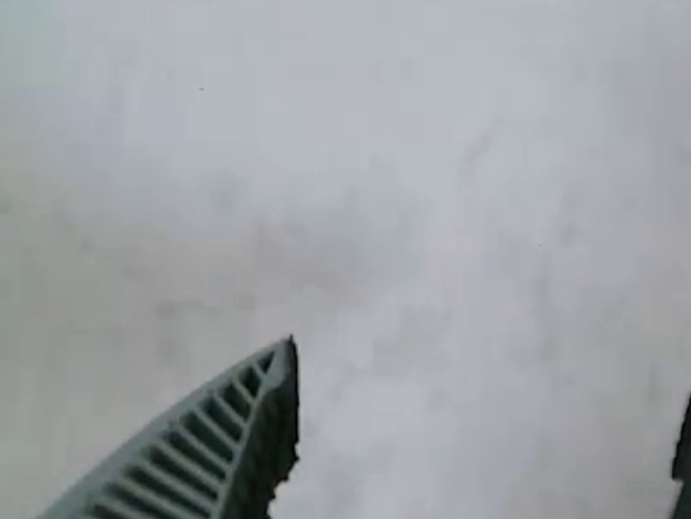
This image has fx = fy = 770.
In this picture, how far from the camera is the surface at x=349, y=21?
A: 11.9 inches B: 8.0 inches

B

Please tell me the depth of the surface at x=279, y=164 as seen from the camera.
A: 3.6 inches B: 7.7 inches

B

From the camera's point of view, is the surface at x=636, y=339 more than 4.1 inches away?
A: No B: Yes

B

